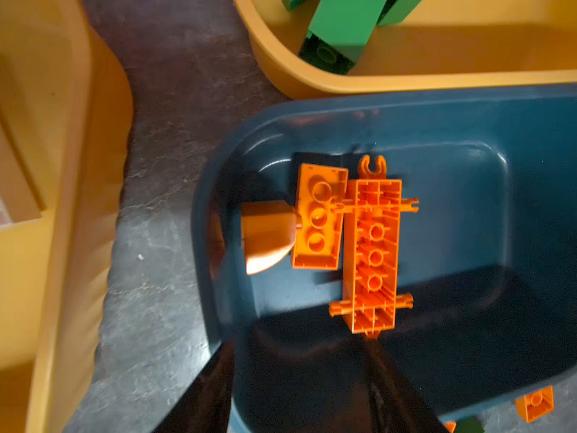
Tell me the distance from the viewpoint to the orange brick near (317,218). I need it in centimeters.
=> About 16.0 centimeters
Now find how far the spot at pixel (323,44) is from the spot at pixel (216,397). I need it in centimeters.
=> About 16.1 centimeters
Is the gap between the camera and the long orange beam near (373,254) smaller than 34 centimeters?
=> Yes
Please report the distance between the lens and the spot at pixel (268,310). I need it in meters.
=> About 0.173 meters
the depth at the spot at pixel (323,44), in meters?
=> About 0.135 meters
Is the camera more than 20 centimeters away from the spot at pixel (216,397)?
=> No
